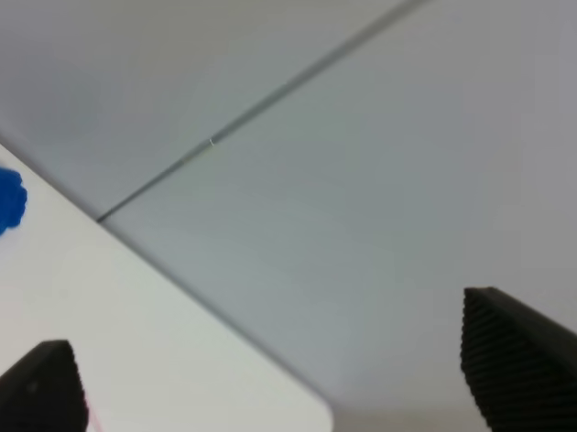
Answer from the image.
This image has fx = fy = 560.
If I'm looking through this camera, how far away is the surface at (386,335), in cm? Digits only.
50.7
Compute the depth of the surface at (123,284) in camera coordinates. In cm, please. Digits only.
50.7
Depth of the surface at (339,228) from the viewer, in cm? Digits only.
45.2
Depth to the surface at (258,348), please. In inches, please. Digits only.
22.6
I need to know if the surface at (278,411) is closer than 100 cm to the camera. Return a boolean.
True
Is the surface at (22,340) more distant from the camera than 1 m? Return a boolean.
False
